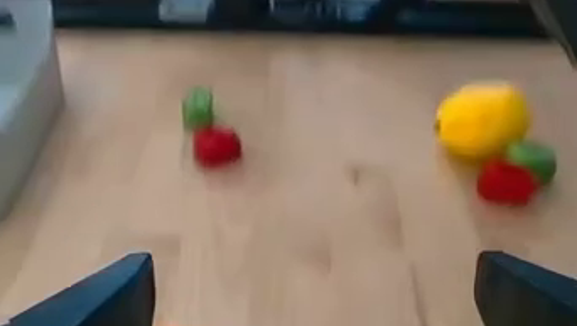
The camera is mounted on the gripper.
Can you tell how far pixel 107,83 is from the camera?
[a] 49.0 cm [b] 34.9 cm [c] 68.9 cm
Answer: a
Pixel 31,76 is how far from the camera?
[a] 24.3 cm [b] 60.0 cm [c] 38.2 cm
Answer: c
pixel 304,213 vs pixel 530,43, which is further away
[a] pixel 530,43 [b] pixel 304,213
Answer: a
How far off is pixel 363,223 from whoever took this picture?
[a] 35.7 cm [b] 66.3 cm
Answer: a
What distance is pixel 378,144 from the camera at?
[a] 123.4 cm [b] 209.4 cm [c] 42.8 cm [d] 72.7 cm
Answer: c
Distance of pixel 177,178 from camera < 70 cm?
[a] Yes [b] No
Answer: a
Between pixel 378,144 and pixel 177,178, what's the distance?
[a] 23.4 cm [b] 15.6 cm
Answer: b
